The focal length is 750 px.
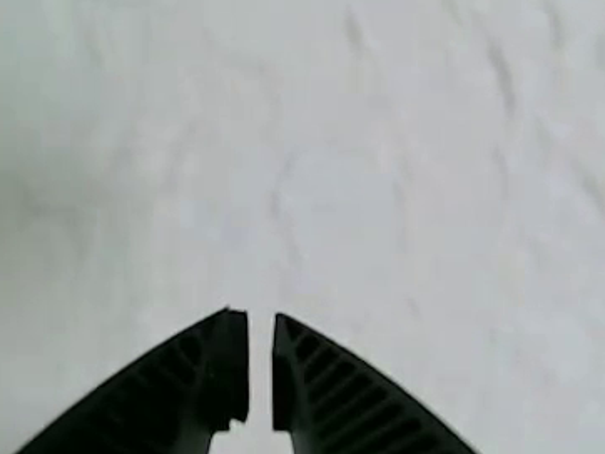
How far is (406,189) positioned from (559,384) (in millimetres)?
69

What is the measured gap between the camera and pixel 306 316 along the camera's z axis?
22.0cm

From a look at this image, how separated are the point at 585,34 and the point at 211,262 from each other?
123mm

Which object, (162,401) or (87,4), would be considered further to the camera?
(87,4)

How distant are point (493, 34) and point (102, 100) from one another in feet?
0.38

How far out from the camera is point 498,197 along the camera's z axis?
214 mm

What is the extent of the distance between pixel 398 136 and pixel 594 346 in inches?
3.14

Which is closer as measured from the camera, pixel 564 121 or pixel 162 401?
pixel 162 401

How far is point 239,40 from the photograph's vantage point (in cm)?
22.1

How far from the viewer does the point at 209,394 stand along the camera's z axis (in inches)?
4.52

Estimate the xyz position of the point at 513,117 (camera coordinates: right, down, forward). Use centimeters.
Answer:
(5.9, -3.1, 21.3)

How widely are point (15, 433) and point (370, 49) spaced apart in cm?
15.7

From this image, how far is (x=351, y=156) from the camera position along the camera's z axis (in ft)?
0.72

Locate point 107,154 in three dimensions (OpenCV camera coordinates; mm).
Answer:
(-59, -22, 226)

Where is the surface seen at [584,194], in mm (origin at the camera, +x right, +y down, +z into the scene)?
(78, -9, 212)

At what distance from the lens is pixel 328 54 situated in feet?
0.72

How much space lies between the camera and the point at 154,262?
0.23 metres

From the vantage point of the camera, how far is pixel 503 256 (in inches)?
8.43

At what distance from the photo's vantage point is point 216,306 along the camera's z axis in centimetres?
22.3

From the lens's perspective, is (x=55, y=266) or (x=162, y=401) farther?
(x=55, y=266)

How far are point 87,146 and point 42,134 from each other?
1.5 centimetres
